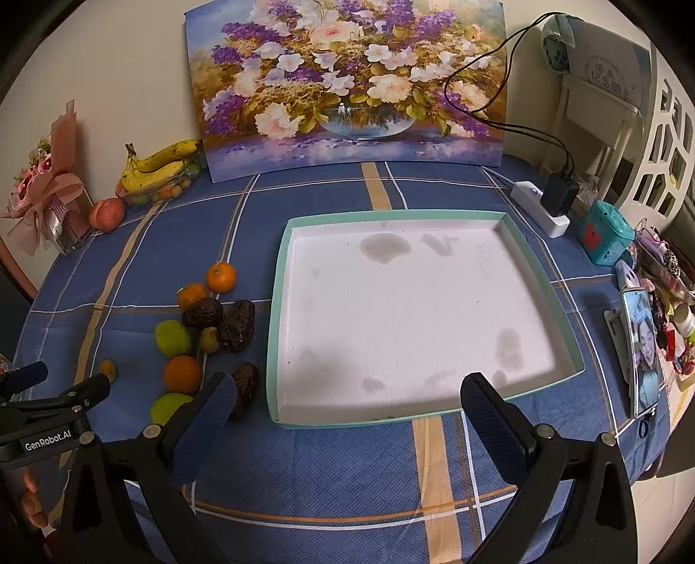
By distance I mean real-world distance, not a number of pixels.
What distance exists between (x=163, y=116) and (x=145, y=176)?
0.460 ft

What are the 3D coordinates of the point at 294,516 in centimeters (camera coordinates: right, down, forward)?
(-4.0, 16.8, 15.0)

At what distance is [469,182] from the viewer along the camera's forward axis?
39.9 centimetres

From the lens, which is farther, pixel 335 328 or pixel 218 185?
pixel 218 185

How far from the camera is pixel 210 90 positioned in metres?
0.317

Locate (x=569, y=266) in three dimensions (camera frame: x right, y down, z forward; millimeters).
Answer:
(319, -45, 281)

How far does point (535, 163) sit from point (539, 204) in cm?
30.7

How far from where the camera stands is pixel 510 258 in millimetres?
291

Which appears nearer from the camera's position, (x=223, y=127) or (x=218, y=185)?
(x=223, y=127)

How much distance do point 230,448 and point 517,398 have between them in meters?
0.258

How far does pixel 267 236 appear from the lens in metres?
0.331

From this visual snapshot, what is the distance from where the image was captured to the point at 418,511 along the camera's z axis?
0.149m

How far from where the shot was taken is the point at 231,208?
376mm

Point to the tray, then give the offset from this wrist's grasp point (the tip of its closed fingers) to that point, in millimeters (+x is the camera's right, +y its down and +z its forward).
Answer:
(278,313), offset (-63, -22, 110)

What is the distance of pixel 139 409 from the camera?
19.9 cm

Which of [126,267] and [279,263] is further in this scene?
[126,267]

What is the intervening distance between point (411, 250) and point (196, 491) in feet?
1.105

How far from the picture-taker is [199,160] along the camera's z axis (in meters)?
0.451
